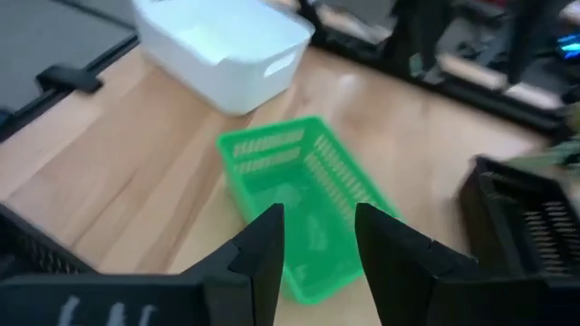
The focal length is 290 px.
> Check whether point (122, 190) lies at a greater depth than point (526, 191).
No.
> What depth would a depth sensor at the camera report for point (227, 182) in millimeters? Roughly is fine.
Estimated at 275 millimetres.
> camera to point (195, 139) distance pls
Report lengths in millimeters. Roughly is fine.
Maybe 304 millimetres.
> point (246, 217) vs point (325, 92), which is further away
My answer is point (325, 92).
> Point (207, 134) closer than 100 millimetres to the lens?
No.
